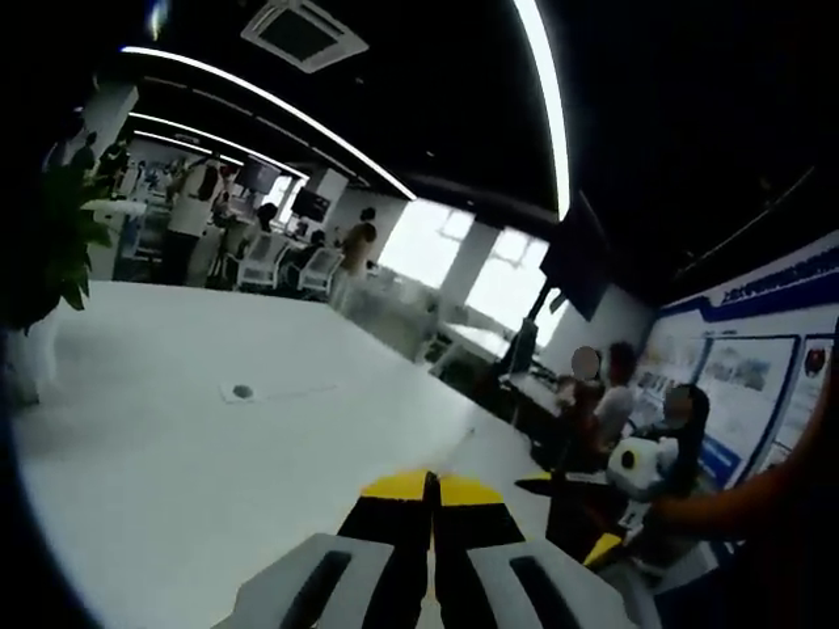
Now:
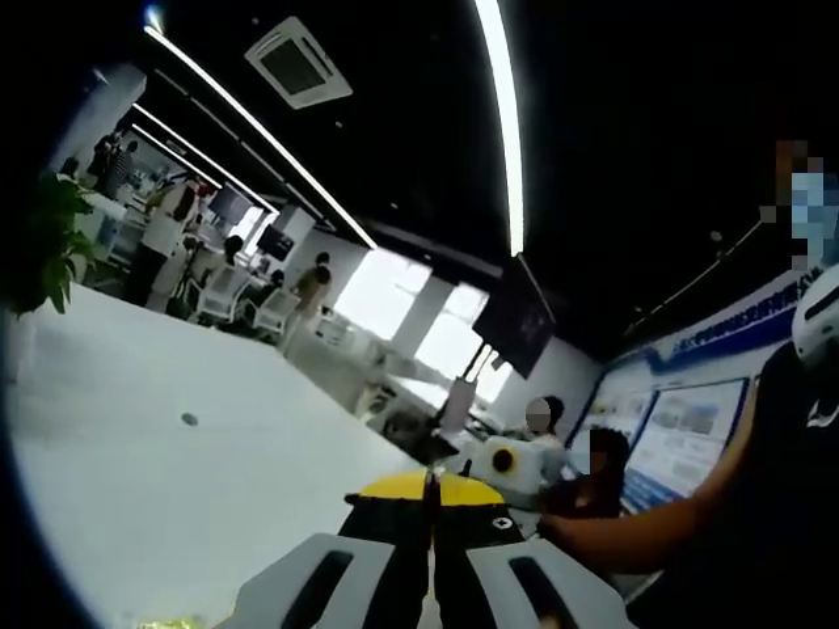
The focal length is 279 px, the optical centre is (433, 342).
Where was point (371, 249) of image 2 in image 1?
[410, 201]
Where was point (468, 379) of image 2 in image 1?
[533, 322]
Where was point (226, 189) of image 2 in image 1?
[249, 163]
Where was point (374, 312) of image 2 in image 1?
[420, 262]
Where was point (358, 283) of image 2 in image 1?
[400, 235]
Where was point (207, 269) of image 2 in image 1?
[243, 240]
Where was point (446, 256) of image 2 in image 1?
[489, 200]
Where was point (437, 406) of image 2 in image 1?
[496, 352]
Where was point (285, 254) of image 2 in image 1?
[322, 215]
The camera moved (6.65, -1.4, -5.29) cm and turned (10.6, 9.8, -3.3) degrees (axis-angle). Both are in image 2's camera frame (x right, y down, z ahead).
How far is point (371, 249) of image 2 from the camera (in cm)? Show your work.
Match in image 1: (410, 201)
Lens distortion: too large to triangulate
Depth ≈ 564.3 cm
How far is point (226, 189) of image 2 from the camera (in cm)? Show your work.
Match in image 1: (249, 163)
Lens distortion: too large to triangulate
Depth ≈ 203.6 cm
